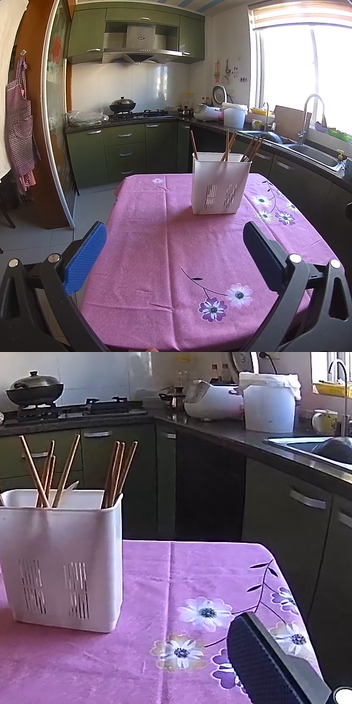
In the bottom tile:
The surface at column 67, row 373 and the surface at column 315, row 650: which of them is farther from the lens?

surface at column 67, row 373

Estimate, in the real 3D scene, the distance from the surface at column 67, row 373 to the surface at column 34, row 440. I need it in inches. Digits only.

27.3

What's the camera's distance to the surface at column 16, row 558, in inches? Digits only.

15.6

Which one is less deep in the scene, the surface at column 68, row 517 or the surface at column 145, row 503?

surface at column 68, row 517

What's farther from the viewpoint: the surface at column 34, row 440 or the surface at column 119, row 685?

surface at column 34, row 440

